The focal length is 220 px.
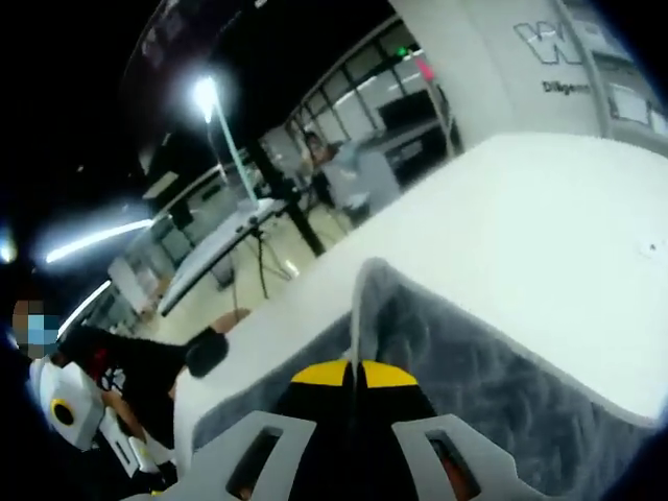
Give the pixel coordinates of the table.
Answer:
(543, 240)

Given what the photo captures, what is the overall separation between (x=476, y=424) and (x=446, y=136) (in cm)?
248.5

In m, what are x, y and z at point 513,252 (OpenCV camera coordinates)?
(0.174, -0.008, 0.189)

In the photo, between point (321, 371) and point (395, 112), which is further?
point (395, 112)

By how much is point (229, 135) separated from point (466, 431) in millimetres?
378

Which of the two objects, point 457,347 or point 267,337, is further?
point 267,337

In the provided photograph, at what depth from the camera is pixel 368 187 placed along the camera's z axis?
2064 mm

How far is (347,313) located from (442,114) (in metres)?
2.40

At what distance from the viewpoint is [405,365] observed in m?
0.15

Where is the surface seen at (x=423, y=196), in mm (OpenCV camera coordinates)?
(146, -124, 405)

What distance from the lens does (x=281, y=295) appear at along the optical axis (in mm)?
347

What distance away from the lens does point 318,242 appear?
0.57 meters

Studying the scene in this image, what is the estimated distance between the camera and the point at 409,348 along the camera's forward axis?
0.16 meters

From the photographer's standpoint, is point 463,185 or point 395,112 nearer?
point 463,185

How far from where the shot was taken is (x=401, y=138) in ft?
5.96

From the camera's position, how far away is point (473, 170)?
40.6 cm

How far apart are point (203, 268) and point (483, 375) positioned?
1.196 ft

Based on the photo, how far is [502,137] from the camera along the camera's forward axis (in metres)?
0.54
